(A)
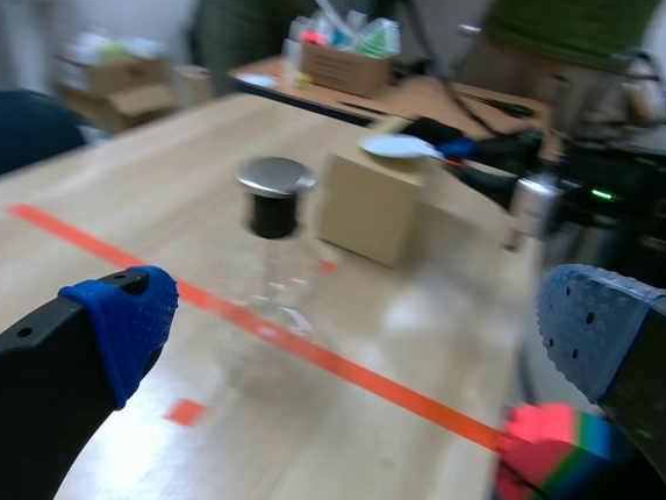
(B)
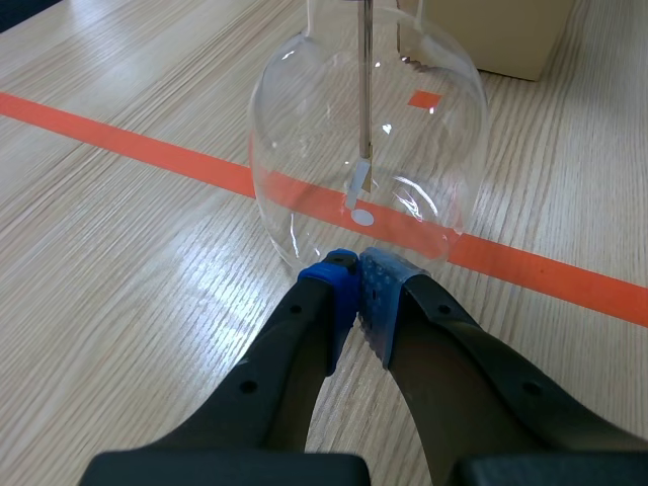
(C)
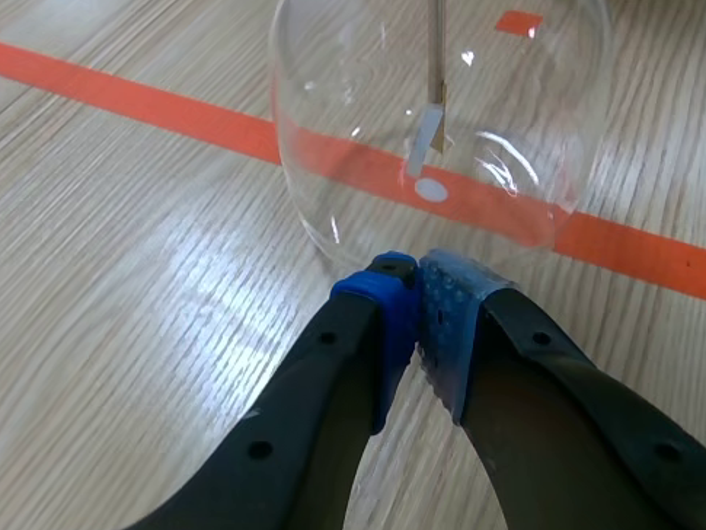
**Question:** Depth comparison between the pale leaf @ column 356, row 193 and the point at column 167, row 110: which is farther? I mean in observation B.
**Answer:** the point at column 167, row 110

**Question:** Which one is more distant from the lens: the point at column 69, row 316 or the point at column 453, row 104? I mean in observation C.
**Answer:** the point at column 453, row 104

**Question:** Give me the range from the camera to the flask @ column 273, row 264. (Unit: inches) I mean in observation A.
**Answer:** about 12.9 inches

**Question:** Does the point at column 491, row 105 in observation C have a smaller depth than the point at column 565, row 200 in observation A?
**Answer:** yes

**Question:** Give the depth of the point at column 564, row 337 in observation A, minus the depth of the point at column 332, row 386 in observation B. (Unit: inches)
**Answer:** -2.3 inches

